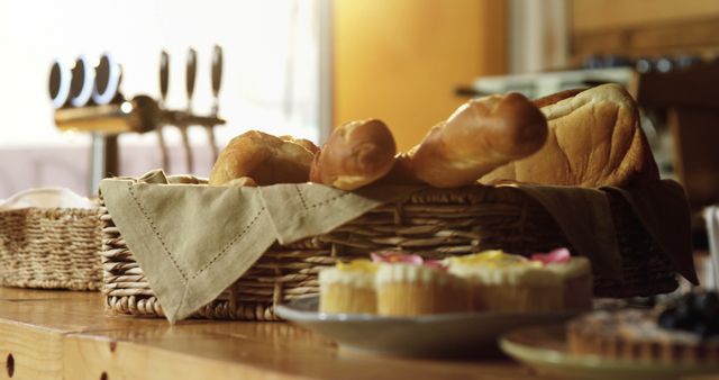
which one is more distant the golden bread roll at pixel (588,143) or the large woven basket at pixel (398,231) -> the golden bread roll
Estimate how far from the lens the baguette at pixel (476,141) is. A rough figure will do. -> around 4 feet
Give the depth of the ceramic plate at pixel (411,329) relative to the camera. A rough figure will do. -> around 4 feet
